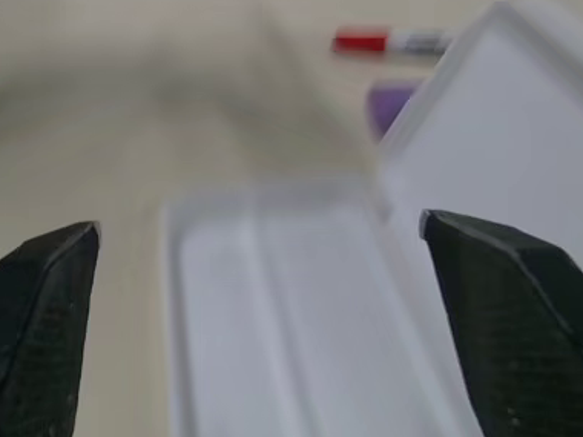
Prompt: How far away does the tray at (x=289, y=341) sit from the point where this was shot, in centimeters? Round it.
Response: 21 centimeters

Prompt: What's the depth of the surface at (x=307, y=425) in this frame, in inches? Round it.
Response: 8 inches

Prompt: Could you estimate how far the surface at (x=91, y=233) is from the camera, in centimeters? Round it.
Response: 10 centimeters

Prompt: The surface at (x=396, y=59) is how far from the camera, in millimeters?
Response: 353 millimeters

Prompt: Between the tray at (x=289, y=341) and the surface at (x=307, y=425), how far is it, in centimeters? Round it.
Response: 3 centimeters

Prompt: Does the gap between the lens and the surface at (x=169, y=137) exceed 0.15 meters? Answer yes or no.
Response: Yes

